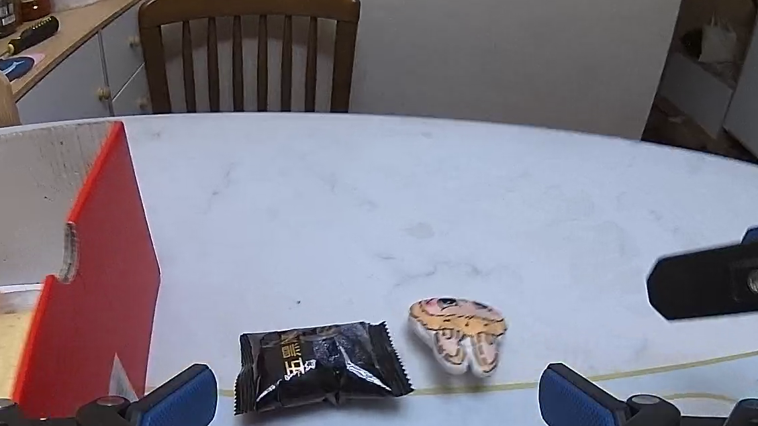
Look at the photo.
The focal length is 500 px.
What's the overall length of the black snack packet at (329, 363)?
about 7.8 cm
width check, the small doll-face plush at (464, 329) vs 2.4 cm: is it wider
(yes/no)
yes
